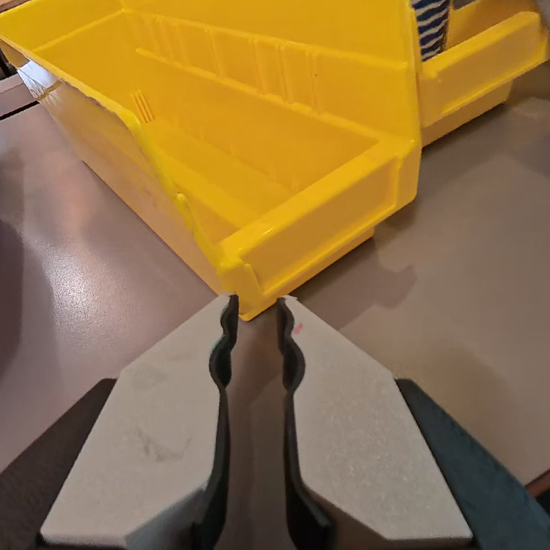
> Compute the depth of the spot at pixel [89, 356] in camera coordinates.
The spot at pixel [89, 356] sits about 20.3 centimeters away.
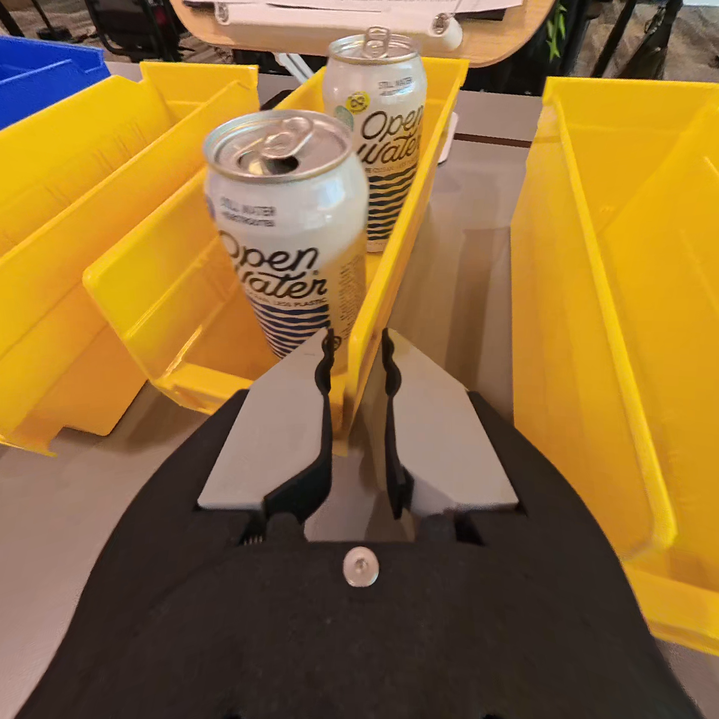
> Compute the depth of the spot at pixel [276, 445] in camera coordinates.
The spot at pixel [276, 445] sits about 7.5 centimeters away.
